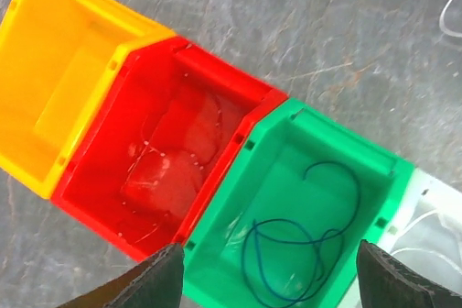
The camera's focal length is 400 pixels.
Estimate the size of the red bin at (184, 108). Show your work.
Real size ≈ 17.9 cm
Edges: (99, 233), (220, 59)
Apparent size = √((220 - 99)² + (233 - 59)²) = 212 px
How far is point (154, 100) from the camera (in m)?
0.36
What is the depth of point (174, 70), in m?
0.36
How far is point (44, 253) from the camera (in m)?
0.41
